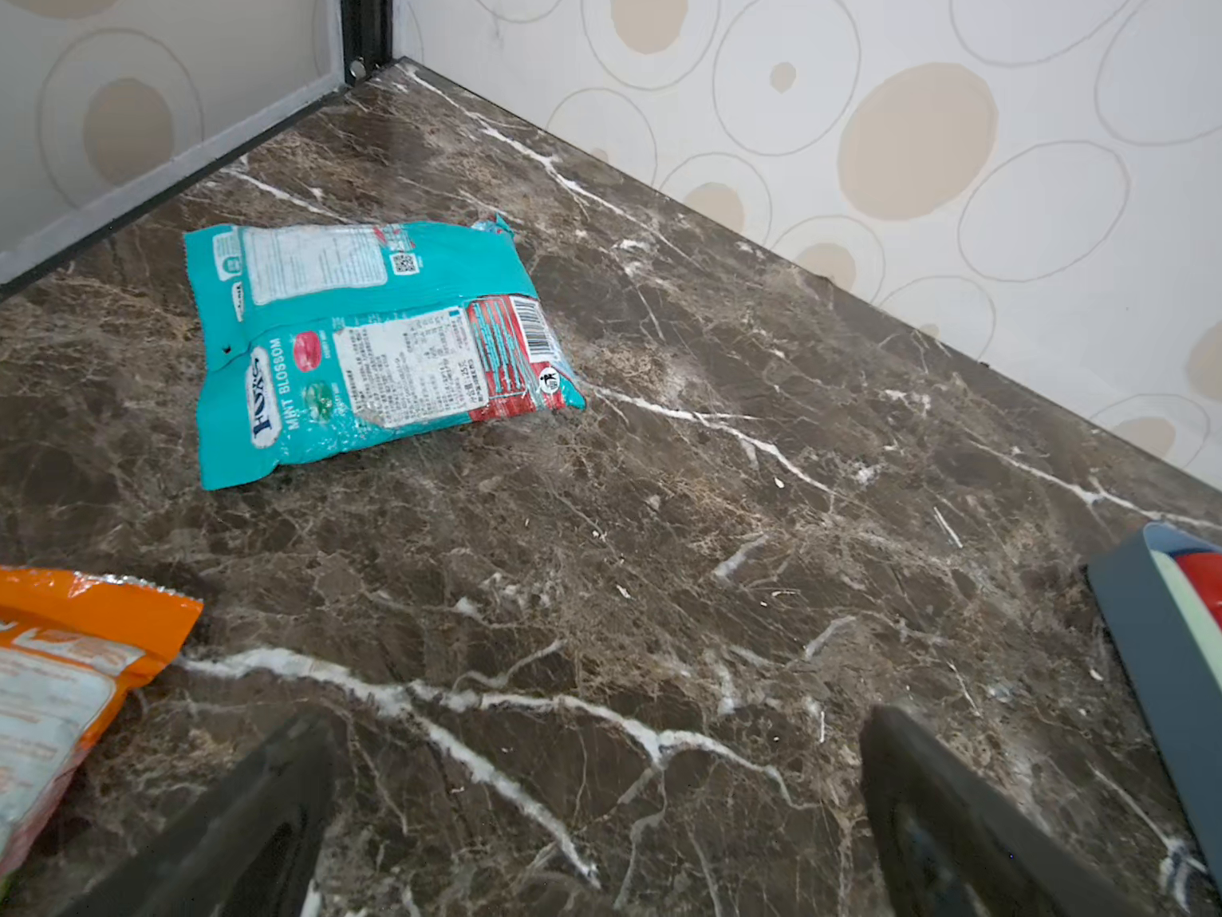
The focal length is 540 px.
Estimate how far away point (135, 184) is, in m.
0.33
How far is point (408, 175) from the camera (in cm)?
35.3
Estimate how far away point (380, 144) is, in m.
0.36
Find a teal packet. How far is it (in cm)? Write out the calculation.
Location: (376, 333)
Endpoints: (206, 360), (533, 286)
Apparent size = √((533 − 206)² + (360 − 286)²) = 335 px
True size ≈ 15.1 cm
Distance = focal length × true size / apparent size = 540 × 15.1 / 335 = 24.3 cm
